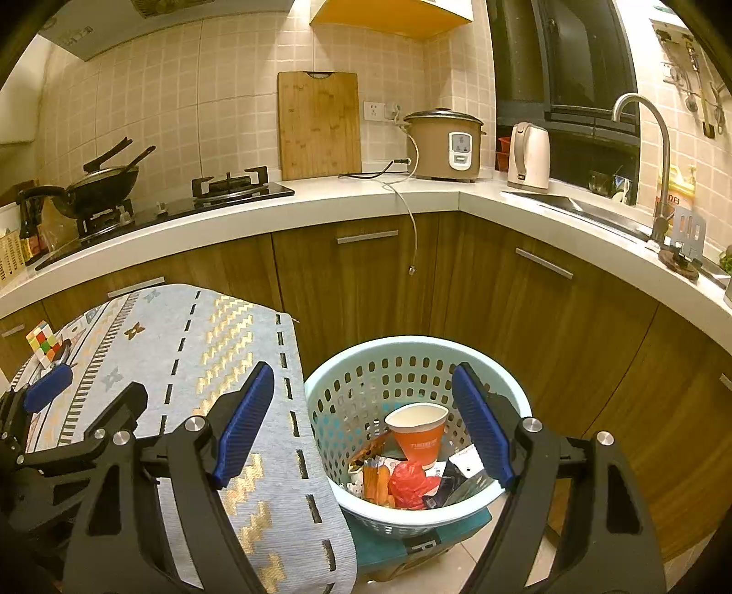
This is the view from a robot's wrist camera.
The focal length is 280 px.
camera to the basket @ x=517, y=393 distance pls
(in cm)

Approximately 28.9cm.

How far apart, point to point, are the basket @ x=517, y=393 and point x=600, y=381 in cm?

Approximately 27.3cm.

From the viewpoint of this shot, is point x=600, y=381 under 28cm away?

No.

Point x=192, y=161 or point x=275, y=211, which one's closer?

Point x=275, y=211.

how much further is point x=283, y=80 than point x=127, y=223 from the cam
(in cm)

Approximately 32.9cm.

I wonder if point x=172, y=271 is further away from the camera than point x=484, y=404.

Yes.

